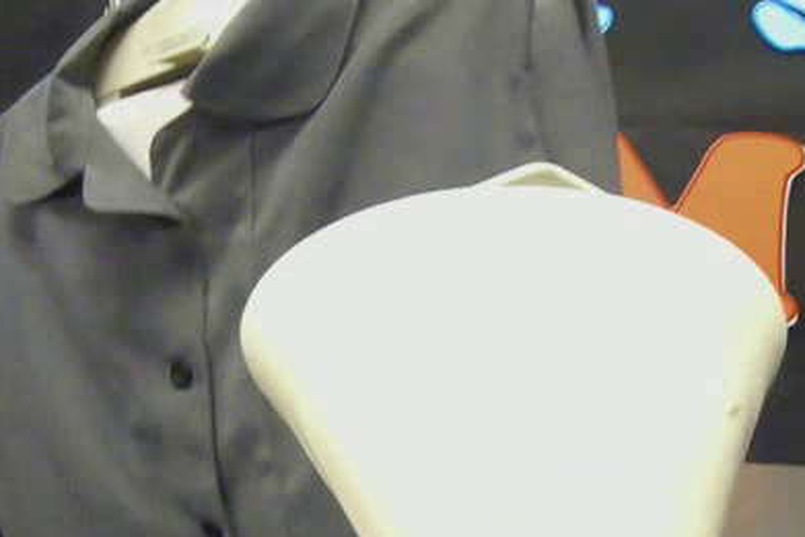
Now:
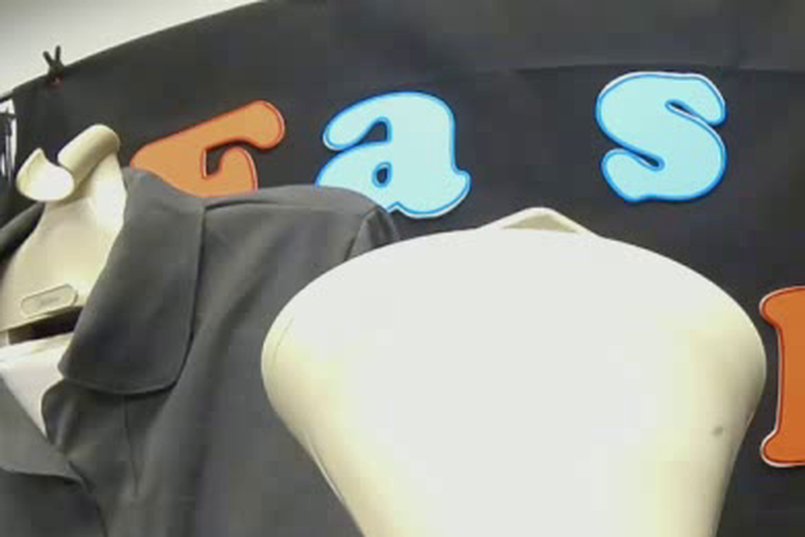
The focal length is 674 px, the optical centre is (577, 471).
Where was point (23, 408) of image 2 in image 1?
[128, 156]
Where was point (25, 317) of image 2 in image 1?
[144, 70]
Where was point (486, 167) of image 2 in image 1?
[630, 5]
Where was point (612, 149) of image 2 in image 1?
[763, 0]
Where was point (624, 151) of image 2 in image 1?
[776, 3]
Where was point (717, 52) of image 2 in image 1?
out of view
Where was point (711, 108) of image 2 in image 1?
out of view
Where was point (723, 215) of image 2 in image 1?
out of view
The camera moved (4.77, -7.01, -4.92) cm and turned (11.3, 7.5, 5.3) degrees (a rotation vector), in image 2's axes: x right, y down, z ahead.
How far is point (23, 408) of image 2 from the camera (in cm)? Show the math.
Match in image 1: (128, 156)
Lens distortion: too large to triangulate
Depth ~ 30.1 cm
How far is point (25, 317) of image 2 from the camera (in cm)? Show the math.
Match in image 1: (144, 70)
Lens distortion: too large to triangulate
Depth ~ 29.8 cm
